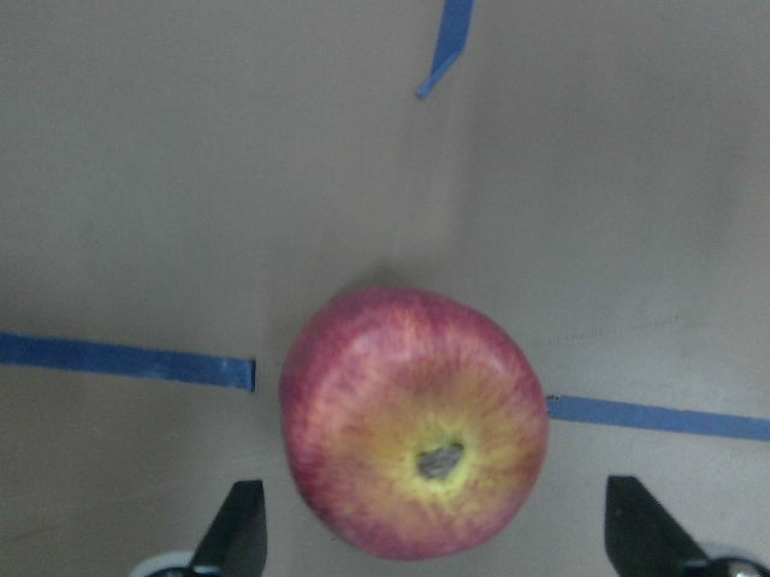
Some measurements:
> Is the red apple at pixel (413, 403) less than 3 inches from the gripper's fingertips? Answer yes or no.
yes
